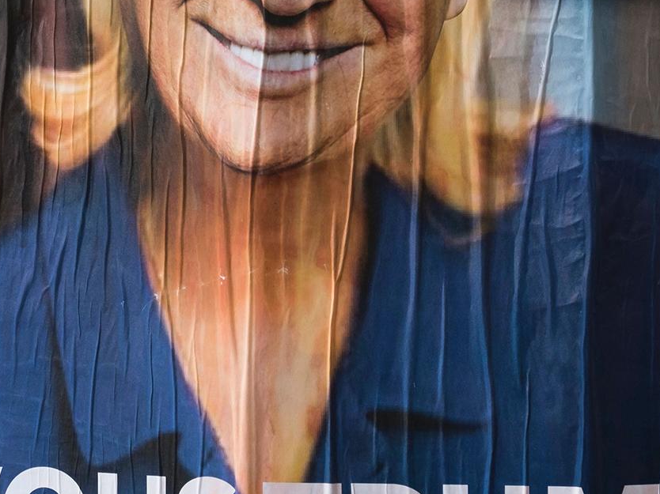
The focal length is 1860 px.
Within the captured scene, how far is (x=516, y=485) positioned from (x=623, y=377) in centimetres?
16

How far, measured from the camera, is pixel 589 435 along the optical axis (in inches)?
75.8

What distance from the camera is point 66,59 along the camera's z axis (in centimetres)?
202

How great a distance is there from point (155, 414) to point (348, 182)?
0.32 metres

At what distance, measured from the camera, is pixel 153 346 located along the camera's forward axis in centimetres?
199

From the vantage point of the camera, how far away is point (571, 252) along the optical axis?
1.93 metres

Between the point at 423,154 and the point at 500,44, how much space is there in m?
0.13

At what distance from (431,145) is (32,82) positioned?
452 millimetres

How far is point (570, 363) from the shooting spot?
193 centimetres

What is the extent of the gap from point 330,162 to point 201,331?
0.23 meters

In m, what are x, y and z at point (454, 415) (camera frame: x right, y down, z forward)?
(0.13, 0.17, 1.93)

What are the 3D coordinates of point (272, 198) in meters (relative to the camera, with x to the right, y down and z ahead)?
(-0.06, -0.05, 1.95)

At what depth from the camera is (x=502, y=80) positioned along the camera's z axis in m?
1.92

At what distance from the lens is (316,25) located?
1.94 metres

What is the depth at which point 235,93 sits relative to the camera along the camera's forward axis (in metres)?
1.97

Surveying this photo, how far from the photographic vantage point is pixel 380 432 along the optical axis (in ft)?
6.34

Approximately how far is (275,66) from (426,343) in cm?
33

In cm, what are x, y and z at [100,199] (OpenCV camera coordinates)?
(-25, -5, 201)
